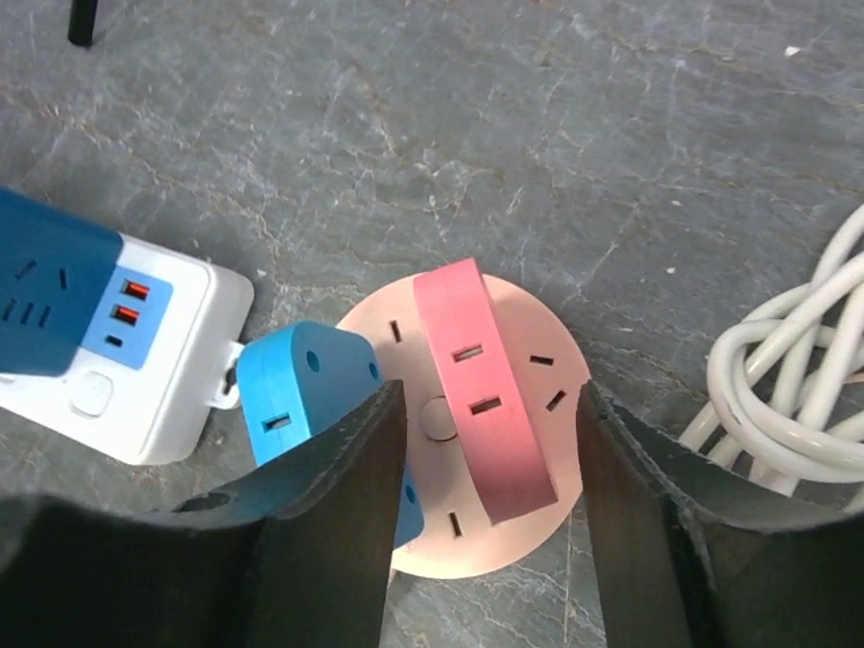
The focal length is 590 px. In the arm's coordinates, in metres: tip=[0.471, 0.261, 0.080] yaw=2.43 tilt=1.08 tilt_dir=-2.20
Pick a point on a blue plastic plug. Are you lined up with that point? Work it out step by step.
Blue plastic plug: pixel (20, 261)
Where the gripper would land if lowered straight down: (491, 390)
Gap right in the image ≈ -0.156 m
Gap up in the image ≈ 0.043 m
Image right, in the arm's axes = (cos(yaw), sin(yaw)) = (cos(2.43), sin(2.43)) = (-0.757, 0.653)
Image up, in the arm's axes = (-sin(yaw), cos(yaw)) = (-0.653, -0.757)
Move = gap right · image right + gap up · image up = -0.156 · (-0.757, 0.653) + 0.043 · (-0.653, -0.757) = (0.090, -0.134) m
Target = tip + move = (0.471, 0.261) + (0.090, -0.134) = (0.561, 0.127) m
Distance to move = √(0.090² + (-0.134)²) = 0.161 m
Lined up (within 0.02 m)? 0.161 ≥ 0.02, so no
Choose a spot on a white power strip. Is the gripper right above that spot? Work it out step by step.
White power strip: pixel (127, 410)
Where the gripper would land if lowered straight down: (491, 390)
Gap right in the image ≈ -0.141 m
Gap up in the image ≈ -0.002 m
Image right, in the arm's axes = (cos(yaw), sin(yaw)) = (cos(2.43), sin(2.43)) = (-0.757, 0.653)
Image up, in the arm's axes = (-sin(yaw), cos(yaw)) = (-0.653, -0.757)
Move = gap right · image right + gap up · image up = -0.141 · (-0.757, 0.653) + (-0.002) · (-0.653, -0.757) = (0.108, -0.091) m
Target = tip + move = (0.471, 0.261) + (0.108, -0.091) = (0.579, 0.170) m
Distance to move = √(0.108² + (-0.091)²) = 0.141 m
Lined up (within 0.02 m)? 0.141 ≥ 0.02, so no
